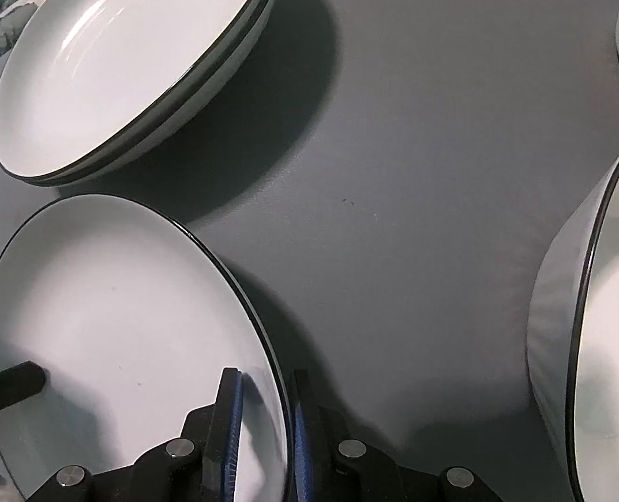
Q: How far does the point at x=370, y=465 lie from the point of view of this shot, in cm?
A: Depth: 6.6 centimeters.
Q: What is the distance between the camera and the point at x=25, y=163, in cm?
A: The point at x=25, y=163 sits about 12.7 centimeters away.
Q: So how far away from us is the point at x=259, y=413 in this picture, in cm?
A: 10.8 centimeters from the camera.
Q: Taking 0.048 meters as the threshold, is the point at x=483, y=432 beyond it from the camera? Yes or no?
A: Yes.
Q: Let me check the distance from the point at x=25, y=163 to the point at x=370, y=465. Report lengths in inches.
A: That's roughly 7.2 inches.
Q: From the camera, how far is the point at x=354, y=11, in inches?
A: 5.4 inches or so.
